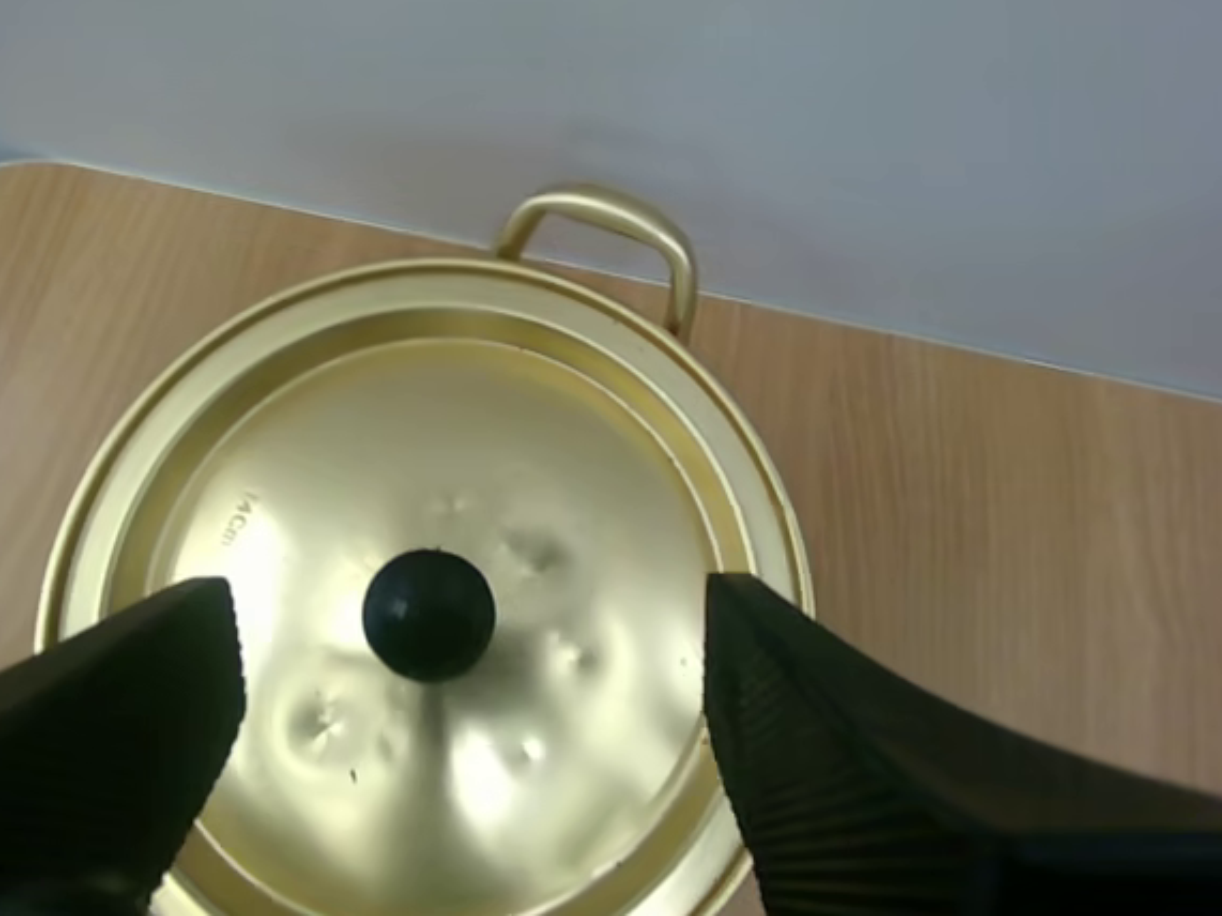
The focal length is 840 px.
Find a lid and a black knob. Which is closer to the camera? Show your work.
Lid: pixel (467, 486), depth ≈ 19.4 cm
Black knob: pixel (429, 615), depth ≈ 16.6 cm
Compare the depths: 16.6 < 19.4
Answer: black knob
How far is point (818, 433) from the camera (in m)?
0.281
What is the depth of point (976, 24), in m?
0.163
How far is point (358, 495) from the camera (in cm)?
19.2
